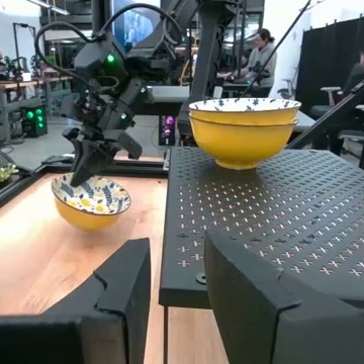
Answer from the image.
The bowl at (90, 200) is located 17.1in from the end effector's fingertips.
